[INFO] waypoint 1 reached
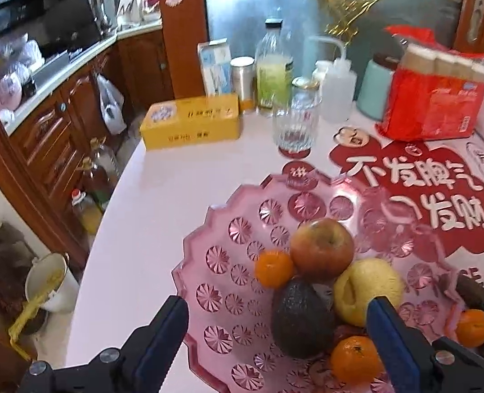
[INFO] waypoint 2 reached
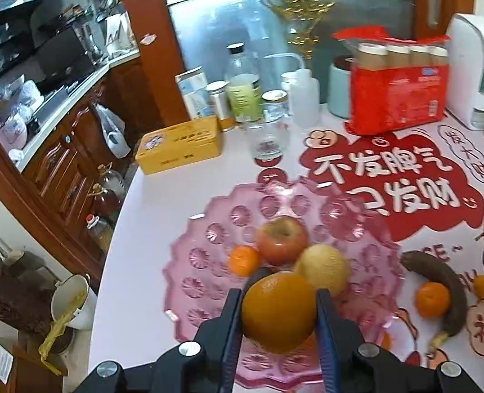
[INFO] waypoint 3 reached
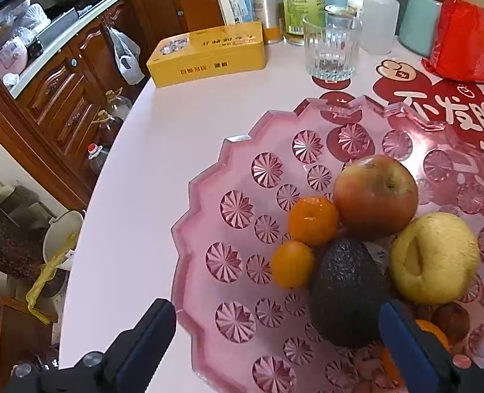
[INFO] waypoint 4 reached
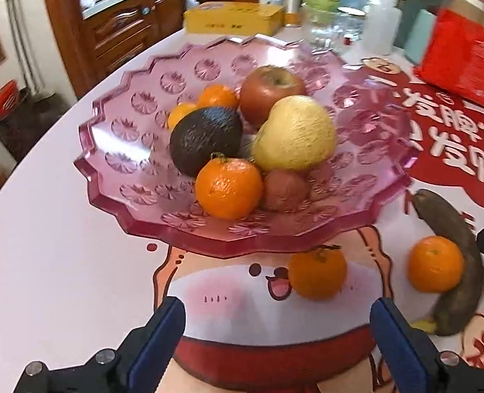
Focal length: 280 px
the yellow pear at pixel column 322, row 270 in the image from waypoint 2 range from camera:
27.6 cm.
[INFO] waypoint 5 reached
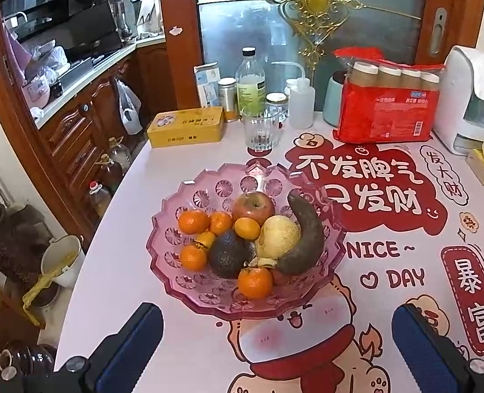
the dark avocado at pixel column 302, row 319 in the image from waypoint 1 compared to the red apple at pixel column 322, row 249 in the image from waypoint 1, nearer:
The dark avocado.
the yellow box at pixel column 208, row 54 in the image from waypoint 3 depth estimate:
37.5 cm.
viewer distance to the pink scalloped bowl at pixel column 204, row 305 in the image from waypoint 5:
29.6 cm.
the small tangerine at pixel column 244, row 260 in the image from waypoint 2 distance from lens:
33.9 cm.
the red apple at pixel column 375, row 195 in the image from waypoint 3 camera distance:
17.9 cm.
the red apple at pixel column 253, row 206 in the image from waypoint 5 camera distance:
41.2 cm.
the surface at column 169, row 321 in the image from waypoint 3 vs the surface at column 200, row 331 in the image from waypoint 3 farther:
The surface at column 200, row 331 in the image from waypoint 3.
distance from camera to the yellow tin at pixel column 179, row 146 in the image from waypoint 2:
55.6 cm.
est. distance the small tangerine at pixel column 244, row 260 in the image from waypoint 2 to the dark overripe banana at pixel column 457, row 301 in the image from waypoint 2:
28.0 cm.
